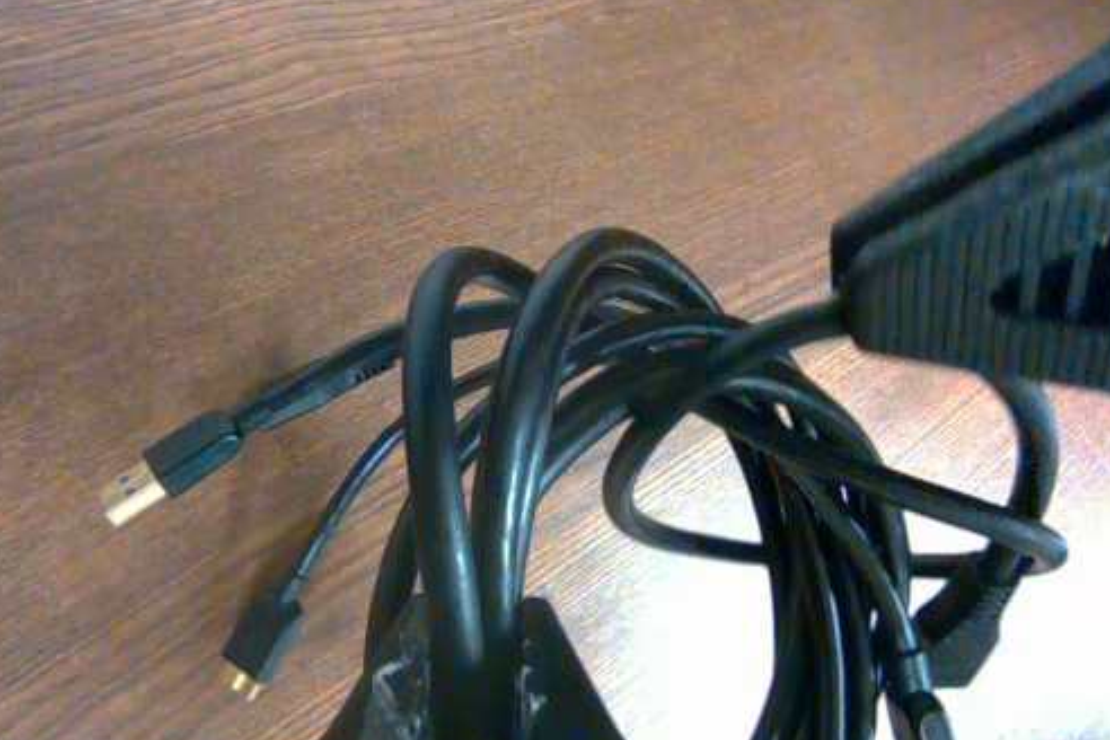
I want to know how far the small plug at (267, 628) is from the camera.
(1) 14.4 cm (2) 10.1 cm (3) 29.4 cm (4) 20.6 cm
4
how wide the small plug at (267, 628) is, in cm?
1.6 cm
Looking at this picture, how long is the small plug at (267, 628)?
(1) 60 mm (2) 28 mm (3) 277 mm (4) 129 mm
2
